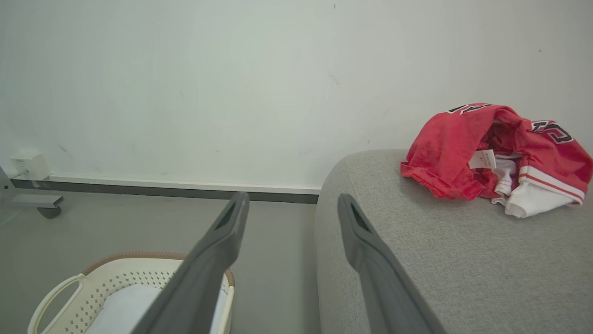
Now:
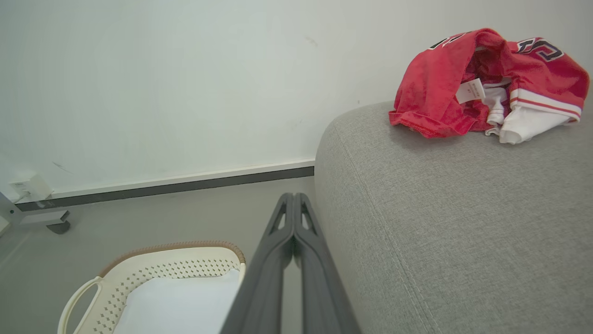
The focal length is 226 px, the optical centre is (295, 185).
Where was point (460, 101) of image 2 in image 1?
[471, 166]
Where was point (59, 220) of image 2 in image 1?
[52, 204]
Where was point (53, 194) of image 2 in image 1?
[52, 177]
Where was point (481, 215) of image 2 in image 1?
[482, 285]
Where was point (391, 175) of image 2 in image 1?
[397, 227]
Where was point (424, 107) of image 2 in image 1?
[436, 167]
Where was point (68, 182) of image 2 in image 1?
[68, 168]
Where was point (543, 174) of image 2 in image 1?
[544, 253]
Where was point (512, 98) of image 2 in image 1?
[521, 173]
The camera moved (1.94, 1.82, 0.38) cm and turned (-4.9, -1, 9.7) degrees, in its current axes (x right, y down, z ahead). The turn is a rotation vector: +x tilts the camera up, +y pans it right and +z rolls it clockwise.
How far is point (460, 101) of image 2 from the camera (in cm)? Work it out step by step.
In image 1: (471, 166)
Lens distortion: too large to triangulate
Estimated depth ≈ 28.6 cm
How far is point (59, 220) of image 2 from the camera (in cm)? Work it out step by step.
In image 1: (52, 204)
Lens distortion: too large to triangulate
Estimated depth ≈ 69.4 cm
